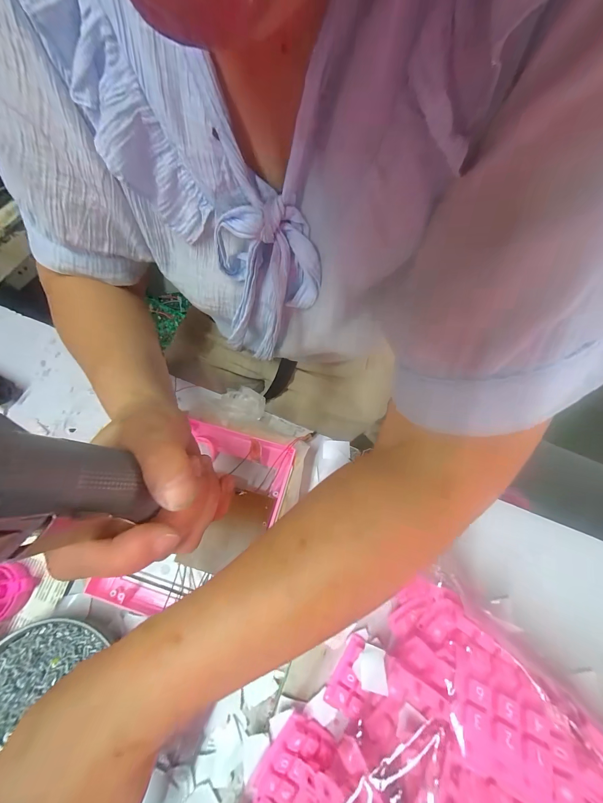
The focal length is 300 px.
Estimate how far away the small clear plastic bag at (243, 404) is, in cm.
31.6
